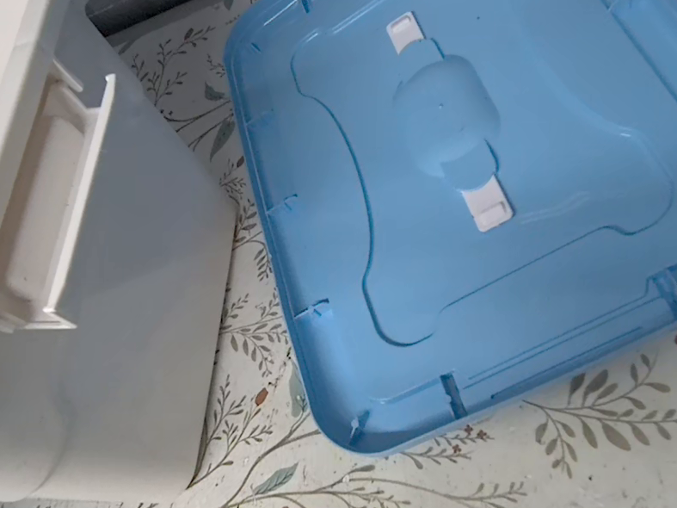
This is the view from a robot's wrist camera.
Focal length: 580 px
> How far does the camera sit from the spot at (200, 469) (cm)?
The spot at (200, 469) sits about 32.4 centimeters away.
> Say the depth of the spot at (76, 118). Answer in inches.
It's about 9.5 inches away.
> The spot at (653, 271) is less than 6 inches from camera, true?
No
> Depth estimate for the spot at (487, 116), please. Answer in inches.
Its depth is about 13.1 inches.
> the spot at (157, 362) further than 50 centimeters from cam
No
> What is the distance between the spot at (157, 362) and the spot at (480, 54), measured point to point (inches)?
Around 9.6 inches, point to point.
